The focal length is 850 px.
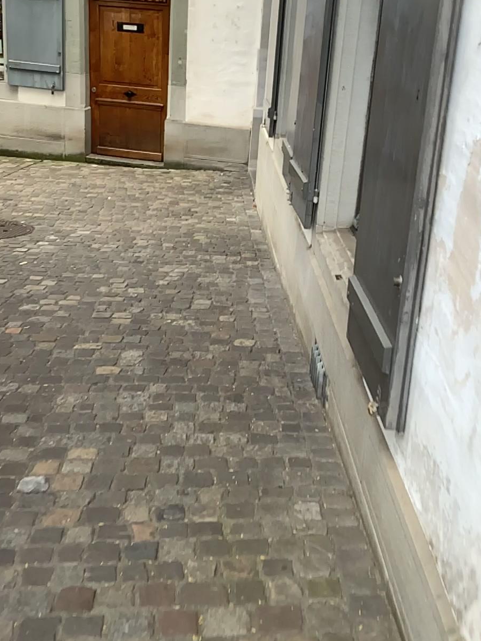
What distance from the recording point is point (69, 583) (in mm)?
2242

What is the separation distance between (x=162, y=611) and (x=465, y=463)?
871 millimetres

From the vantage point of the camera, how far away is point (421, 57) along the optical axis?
6.57 ft

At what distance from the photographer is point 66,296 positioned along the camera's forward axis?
4589 mm

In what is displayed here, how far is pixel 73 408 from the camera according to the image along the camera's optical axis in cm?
330

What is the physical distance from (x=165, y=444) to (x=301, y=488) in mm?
550

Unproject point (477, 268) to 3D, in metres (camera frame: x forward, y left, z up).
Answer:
(1.68, -0.47, 0.10)

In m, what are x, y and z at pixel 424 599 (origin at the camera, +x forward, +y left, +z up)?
(1.94, -0.42, -0.63)

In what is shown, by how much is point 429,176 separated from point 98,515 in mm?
1388

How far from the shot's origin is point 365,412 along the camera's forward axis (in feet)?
8.76

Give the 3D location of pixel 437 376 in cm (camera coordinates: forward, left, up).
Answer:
(192, -45, -13)

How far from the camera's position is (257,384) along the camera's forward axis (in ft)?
11.7

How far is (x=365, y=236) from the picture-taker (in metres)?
2.27

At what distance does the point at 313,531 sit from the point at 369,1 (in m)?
2.02

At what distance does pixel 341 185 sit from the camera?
365 centimetres

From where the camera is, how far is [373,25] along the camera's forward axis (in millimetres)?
2757
